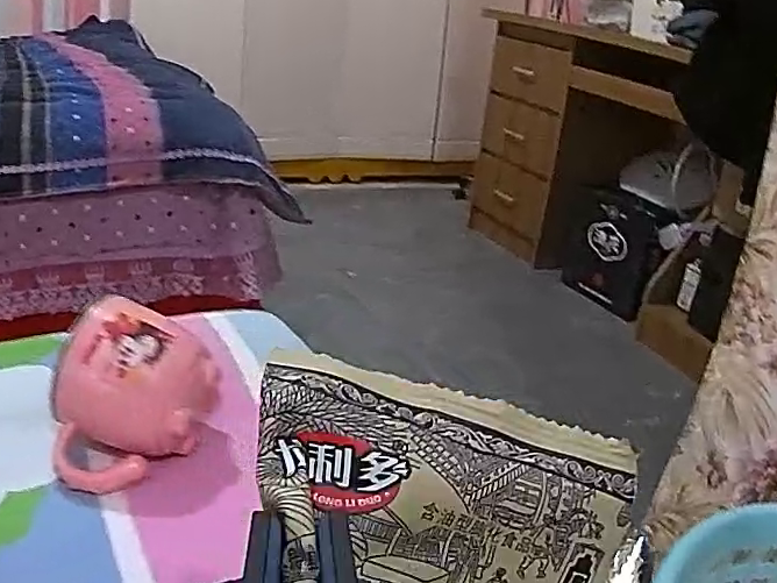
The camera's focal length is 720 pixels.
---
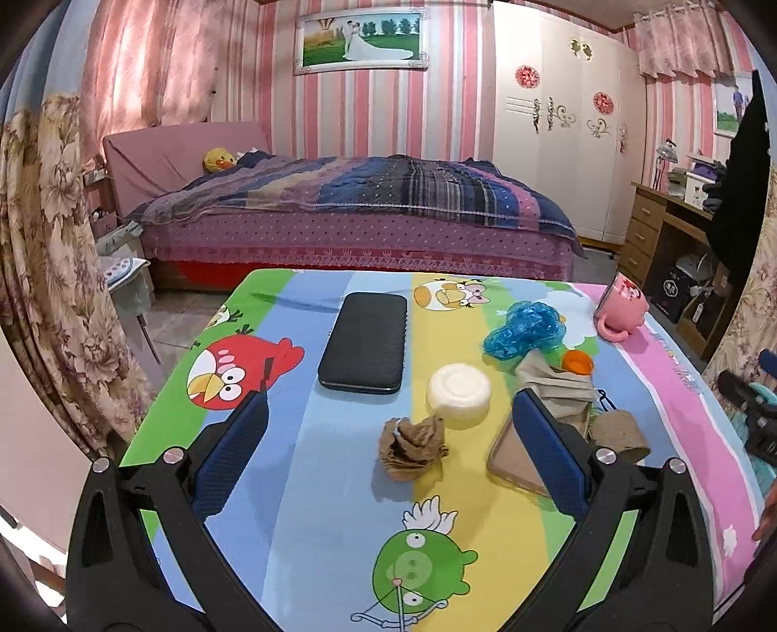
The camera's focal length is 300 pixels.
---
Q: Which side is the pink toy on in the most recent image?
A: Right.
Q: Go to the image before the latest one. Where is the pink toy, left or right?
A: Left.
